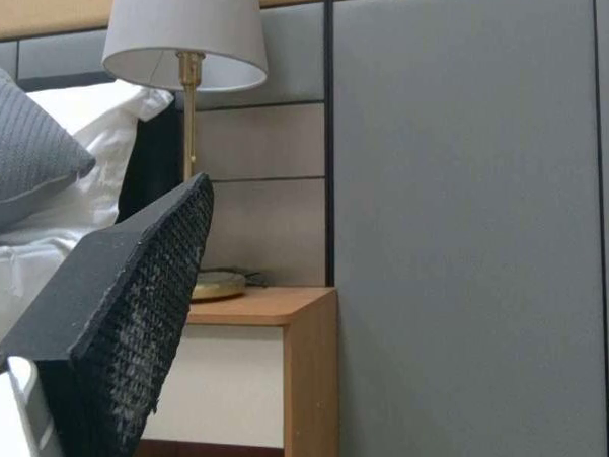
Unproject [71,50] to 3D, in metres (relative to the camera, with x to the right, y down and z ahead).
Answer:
(-0.565, -0.331, 1.271)

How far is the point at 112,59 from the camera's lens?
37.60 inches

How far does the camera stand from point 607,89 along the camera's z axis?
84.4cm

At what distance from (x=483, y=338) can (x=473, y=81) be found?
38.1cm

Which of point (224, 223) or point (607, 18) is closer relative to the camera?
point (607, 18)

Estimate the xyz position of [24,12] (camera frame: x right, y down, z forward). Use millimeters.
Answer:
(-697, -411, 1316)

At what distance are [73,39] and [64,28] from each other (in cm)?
3.4

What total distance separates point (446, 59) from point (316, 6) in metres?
0.294

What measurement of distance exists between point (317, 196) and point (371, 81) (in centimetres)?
21.3

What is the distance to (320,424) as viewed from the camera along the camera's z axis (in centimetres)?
91.8

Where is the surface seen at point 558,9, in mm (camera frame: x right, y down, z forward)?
(494, -319, 878)

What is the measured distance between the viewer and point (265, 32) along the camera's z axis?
1.085 m

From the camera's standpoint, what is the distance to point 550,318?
35.03 inches

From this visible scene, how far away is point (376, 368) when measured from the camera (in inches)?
39.58

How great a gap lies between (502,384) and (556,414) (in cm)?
10.6

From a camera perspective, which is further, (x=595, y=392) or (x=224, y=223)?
(x=224, y=223)

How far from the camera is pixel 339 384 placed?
1.032 metres

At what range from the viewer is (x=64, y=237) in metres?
0.919

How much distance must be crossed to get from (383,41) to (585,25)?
1.306 ft

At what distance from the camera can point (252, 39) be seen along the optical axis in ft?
3.071

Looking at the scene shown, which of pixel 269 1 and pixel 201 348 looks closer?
pixel 201 348
